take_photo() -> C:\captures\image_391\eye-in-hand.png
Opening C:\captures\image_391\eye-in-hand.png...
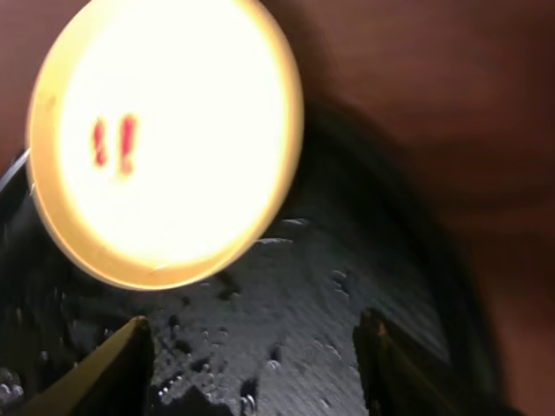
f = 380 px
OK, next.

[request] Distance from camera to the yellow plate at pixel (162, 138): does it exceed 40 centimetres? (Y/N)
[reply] N.
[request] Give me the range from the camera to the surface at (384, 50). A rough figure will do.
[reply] The surface at (384, 50) sits 22 centimetres from the camera.
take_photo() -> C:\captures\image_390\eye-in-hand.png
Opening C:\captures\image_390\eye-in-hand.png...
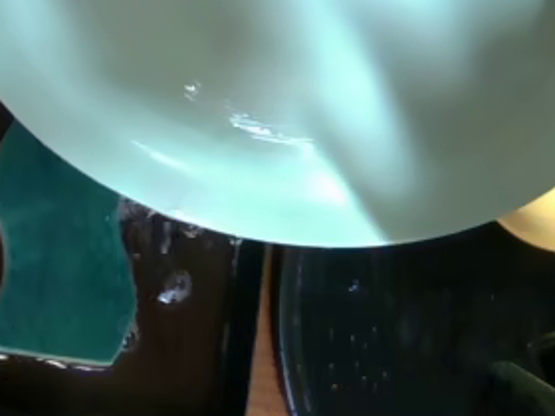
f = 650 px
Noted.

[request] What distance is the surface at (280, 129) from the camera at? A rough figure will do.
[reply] The distance from the camera to the surface at (280, 129) comes out to 22 centimetres.
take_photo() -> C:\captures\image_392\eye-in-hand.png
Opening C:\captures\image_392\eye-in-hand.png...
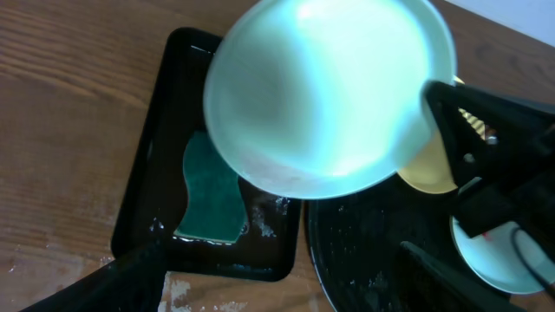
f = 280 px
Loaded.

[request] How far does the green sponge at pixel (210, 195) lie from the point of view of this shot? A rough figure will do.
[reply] Judging by eye, the green sponge at pixel (210, 195) is 32 centimetres from the camera.
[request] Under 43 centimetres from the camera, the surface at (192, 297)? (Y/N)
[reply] Y.
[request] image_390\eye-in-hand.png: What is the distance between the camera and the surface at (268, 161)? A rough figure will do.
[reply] Looking through the camera, the surface at (268, 161) is about 22 centimetres away.
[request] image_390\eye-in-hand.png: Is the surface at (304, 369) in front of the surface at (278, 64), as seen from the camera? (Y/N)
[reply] N.
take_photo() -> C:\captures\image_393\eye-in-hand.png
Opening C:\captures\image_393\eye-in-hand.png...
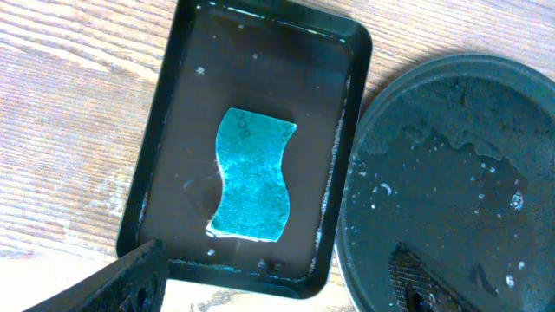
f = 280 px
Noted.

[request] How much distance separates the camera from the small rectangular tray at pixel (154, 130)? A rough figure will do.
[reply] The small rectangular tray at pixel (154, 130) appears at a camera distance of 26 centimetres.
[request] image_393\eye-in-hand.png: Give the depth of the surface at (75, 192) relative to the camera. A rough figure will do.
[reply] The estimated depth of the surface at (75, 192) from the camera is 26 centimetres.
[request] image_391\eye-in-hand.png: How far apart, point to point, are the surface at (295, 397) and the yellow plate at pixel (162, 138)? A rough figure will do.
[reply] The distance from the surface at (295, 397) to the yellow plate at pixel (162, 138) is 16 centimetres.
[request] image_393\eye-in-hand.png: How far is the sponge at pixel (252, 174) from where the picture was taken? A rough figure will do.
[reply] From the lens, the sponge at pixel (252, 174) is about 27 centimetres away.
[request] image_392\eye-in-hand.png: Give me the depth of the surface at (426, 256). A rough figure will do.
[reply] The distance from the camera to the surface at (426, 256) is 8 centimetres.
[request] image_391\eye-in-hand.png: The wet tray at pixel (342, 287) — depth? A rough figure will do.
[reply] The wet tray at pixel (342, 287) appears at a camera distance of 20 centimetres.
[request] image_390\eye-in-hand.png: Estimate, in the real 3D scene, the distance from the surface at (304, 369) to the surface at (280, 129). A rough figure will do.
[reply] The actual distance between the surface at (304, 369) and the surface at (280, 129) is close to 19 centimetres.
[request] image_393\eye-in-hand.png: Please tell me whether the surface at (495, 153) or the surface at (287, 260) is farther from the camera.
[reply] As for the surface at (495, 153) and the surface at (287, 260), the farther away is the surface at (495, 153).
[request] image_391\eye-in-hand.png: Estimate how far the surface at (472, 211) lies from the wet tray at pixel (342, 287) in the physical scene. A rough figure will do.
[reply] Going straight from the wet tray at pixel (342, 287) to the surface at (472, 211) covers 7 centimetres.
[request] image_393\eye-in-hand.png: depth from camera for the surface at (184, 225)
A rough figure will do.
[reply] The surface at (184, 225) is at a depth of 27 centimetres.
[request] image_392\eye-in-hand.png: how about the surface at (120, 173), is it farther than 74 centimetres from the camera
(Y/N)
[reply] N.
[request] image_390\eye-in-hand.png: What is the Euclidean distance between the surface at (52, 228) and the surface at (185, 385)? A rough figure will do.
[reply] The distance separating the surface at (52, 228) and the surface at (185, 385) is roughly 11 centimetres.
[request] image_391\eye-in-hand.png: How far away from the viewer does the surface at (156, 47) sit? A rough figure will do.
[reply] The depth of the surface at (156, 47) is 22 centimetres.
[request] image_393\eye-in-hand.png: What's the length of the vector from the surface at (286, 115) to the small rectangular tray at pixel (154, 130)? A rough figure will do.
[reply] The 3D distance between the surface at (286, 115) and the small rectangular tray at pixel (154, 130) comes to 13 centimetres.
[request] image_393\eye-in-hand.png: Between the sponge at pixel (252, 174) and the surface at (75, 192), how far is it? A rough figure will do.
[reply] The estimated distance from the sponge at pixel (252, 174) to the surface at (75, 192) is 17 centimetres.
